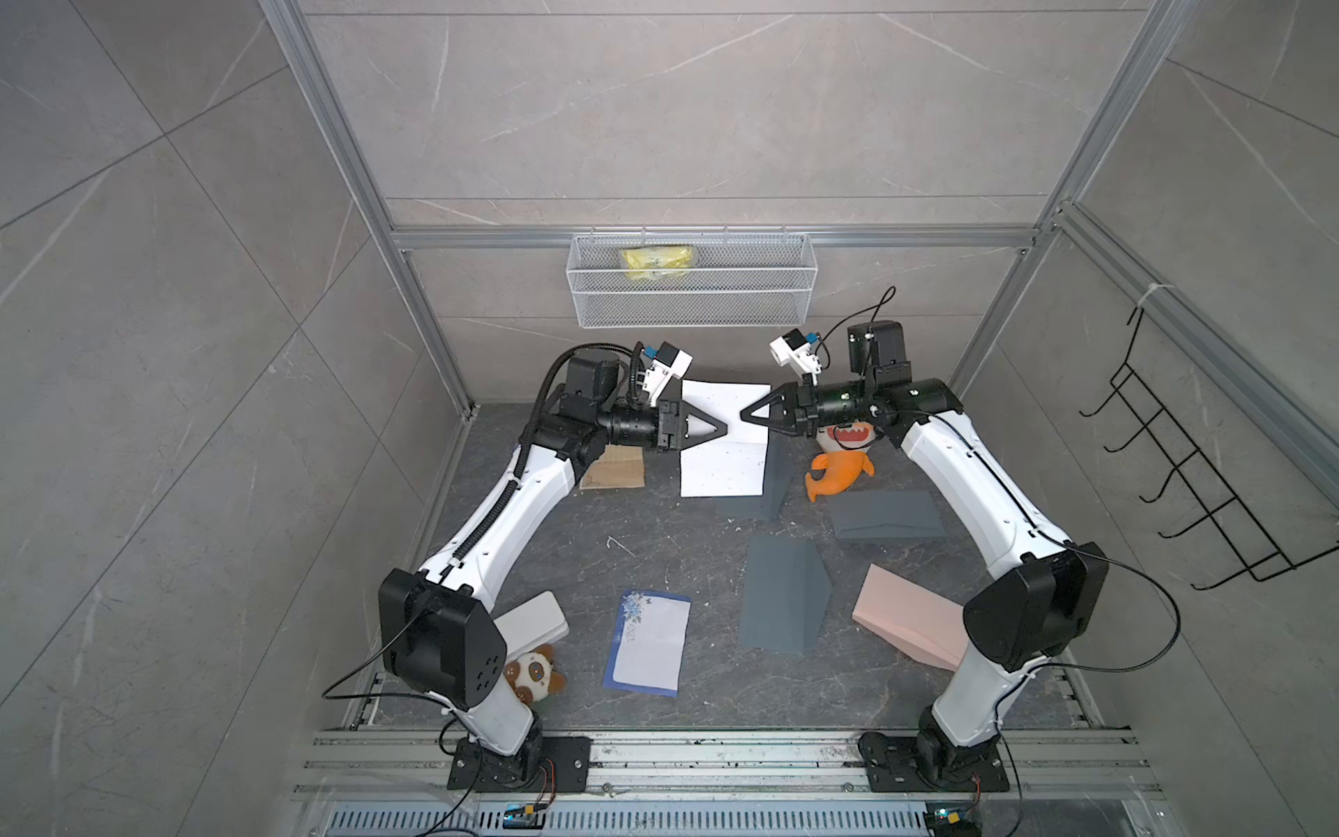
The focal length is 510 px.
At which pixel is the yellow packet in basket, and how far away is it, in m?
(664, 264), 0.855 m
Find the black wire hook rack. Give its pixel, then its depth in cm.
(1259, 558), 59.3 cm
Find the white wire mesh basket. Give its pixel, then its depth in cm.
(652, 280), 90.7 cm
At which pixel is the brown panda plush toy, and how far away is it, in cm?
(533, 677), 80.0 cm
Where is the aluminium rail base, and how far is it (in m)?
(352, 783), 0.748 m
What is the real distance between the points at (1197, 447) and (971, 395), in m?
0.562
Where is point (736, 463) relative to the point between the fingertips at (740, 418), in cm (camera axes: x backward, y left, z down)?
-0.9, 0.5, 6.4
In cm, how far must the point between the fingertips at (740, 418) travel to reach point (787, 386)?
7.7
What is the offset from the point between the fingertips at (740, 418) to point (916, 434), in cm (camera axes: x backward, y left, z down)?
14.7, -17.8, 2.6
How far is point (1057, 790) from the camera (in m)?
0.737
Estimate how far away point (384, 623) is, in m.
0.454
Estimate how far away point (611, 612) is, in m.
0.905
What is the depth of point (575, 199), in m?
0.895
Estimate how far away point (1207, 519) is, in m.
0.655
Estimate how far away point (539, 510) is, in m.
0.537
